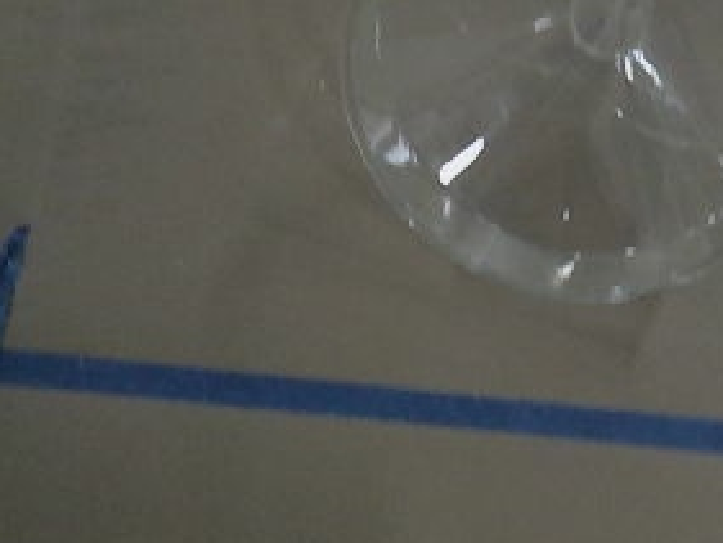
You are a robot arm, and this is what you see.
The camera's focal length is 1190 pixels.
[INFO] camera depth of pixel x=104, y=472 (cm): 32.6
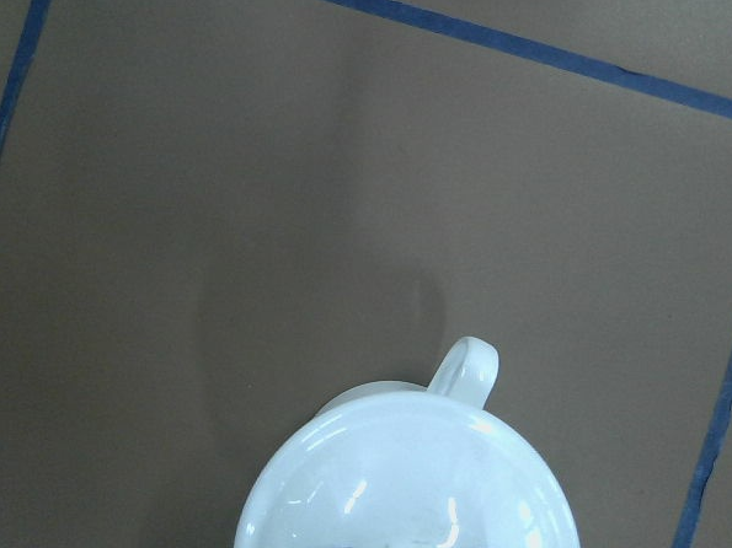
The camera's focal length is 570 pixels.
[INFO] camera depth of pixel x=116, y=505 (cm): 29.9
